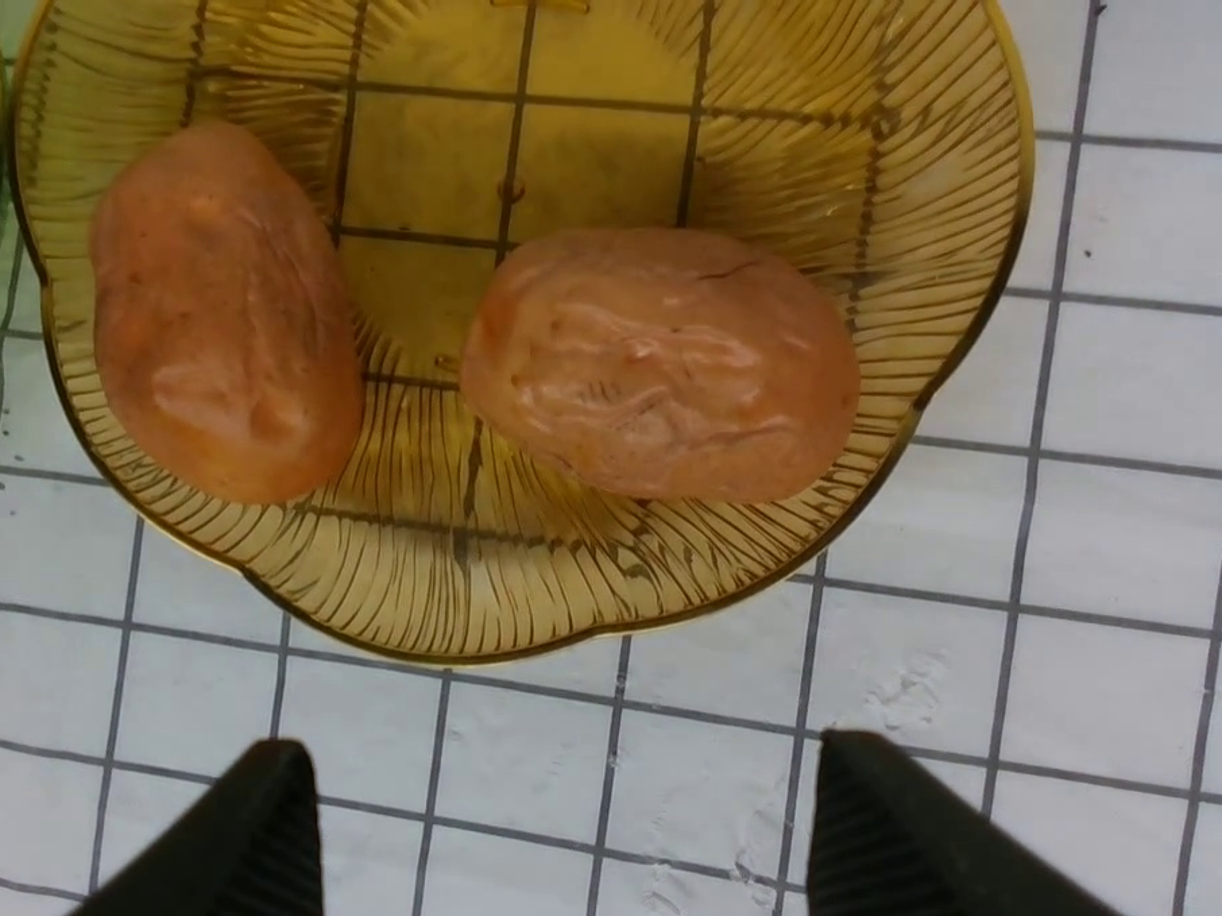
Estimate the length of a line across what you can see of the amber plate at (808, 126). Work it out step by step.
Real span ≈ 23.1 cm
Edge pixels: (46, 332), (978, 332)
Apparent span = 978 - 46 = 932 px
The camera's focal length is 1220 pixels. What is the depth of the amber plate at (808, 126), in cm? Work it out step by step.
Distance from the camera = focal length × real span / apparent span = 1220 × 23.1 / 932 = 30.2 cm
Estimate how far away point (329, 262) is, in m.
0.303
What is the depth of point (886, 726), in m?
0.318
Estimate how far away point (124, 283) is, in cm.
29.1
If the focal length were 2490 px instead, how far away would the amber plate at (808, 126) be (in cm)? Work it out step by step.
Distance from the camera = focal length × real span / apparent span = 2490 × 23.1 / 932 = 61.7 cm
